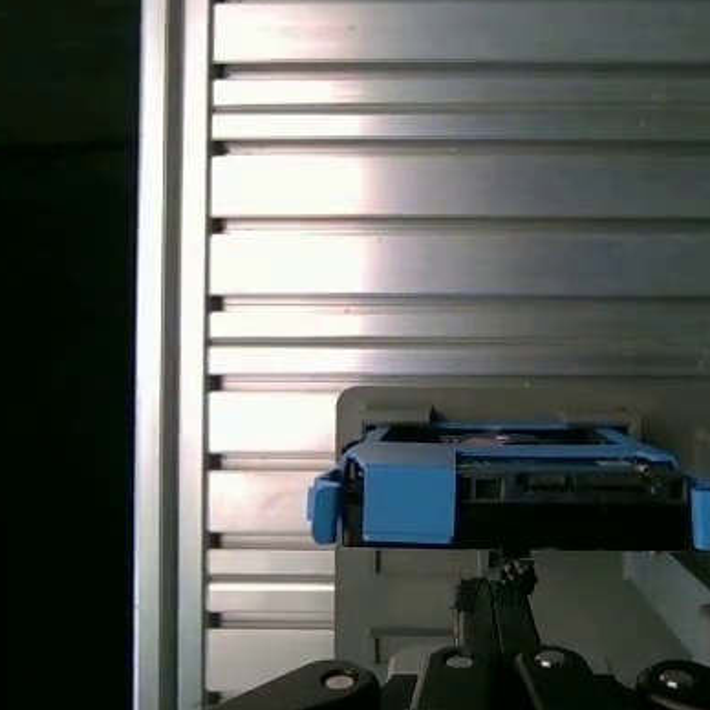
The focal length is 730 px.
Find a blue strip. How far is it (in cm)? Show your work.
Position in the image: (705, 500)
Edges: (704, 488), (708, 549)
Size in pixels = √((708 - 704)² + (549 - 488)²) = 61 px
Real size ≈ 1.6 cm
Distance = focal length × real size / size in pixels = 730 × 1.6 / 61 = 19.1 cm
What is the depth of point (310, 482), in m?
0.361
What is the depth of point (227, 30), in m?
0.368
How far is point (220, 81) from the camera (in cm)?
36.7
